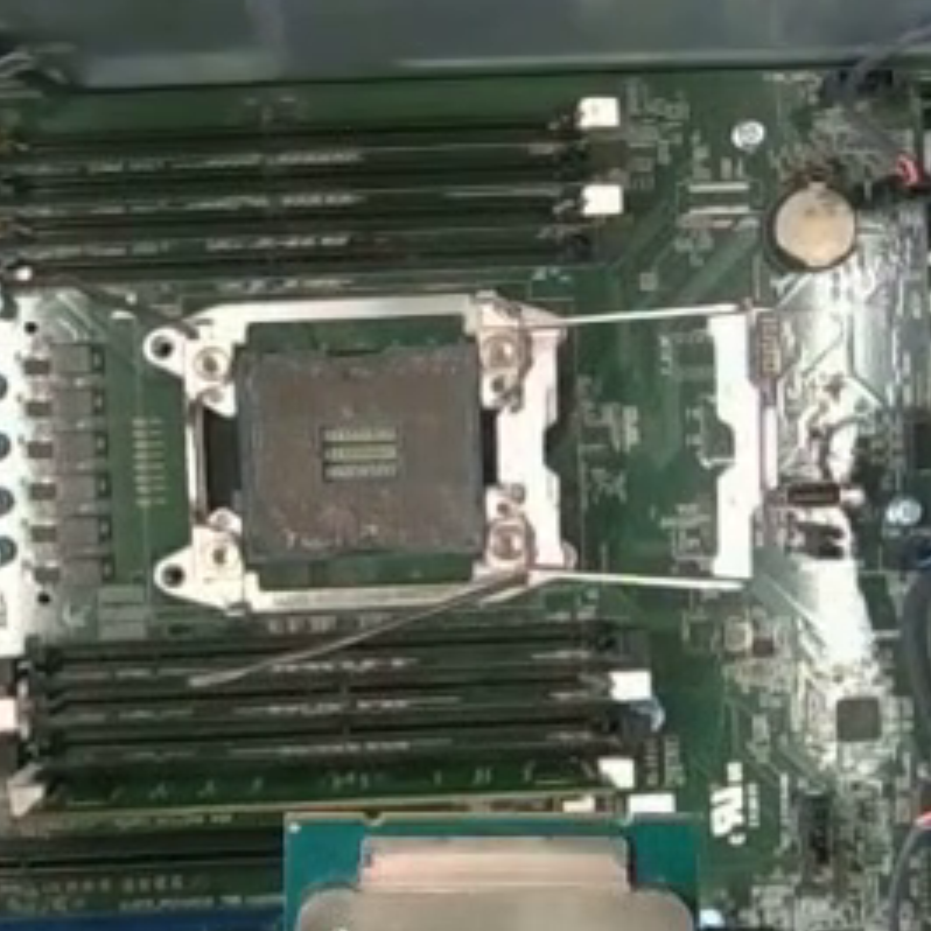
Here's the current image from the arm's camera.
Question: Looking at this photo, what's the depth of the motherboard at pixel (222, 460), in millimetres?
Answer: about 342 mm

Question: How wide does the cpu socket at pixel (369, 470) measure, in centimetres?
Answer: about 8.7 cm

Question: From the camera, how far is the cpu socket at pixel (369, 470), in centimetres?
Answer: about 34.1 cm

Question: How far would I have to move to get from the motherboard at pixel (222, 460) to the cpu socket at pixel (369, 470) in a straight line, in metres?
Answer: about 0.036 m

